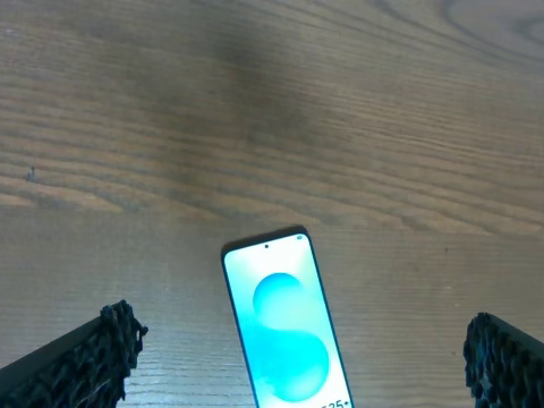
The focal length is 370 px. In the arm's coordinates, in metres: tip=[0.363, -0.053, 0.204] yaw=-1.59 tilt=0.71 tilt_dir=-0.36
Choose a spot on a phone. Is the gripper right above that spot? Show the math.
Phone: at (297, 379)
Where the gripper would land: (227, 296)
Error right in the picture ≈ 0.057 m
Error up in the picture ≈ -0.063 m
Picture right, in the arm's axes = (cos(yaw), sin(yaw)) = (cos(-1.59), sin(-1.59)) = (-0.019, -1.000)
Picture up, in the arm's axes = (-sin(yaw), cos(yaw)) = (1.000, -0.019)
Move = error right × picture right + error up × picture up = 0.057 × (-0.019, -1.000) + (-0.063) × (1.000, -0.019) = (-0.064, -0.056) m
Target = tip + move = (0.363, -0.053) + (-0.064, -0.056) = (0.299, -0.109) m
Distance to move = √((-0.064)² + (-0.056)²) = 0.085 m
Lined up (within 0.02 m)? 0.085 ≥ 0.02, so no
